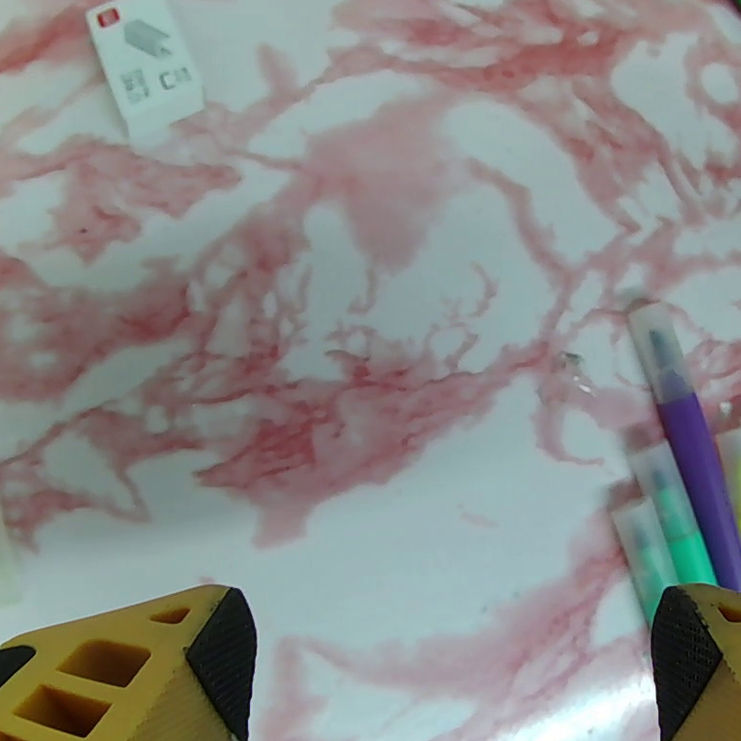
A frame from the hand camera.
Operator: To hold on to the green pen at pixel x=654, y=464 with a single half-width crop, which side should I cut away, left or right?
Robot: left
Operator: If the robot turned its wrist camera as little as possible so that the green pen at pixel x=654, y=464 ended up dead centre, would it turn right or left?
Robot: right
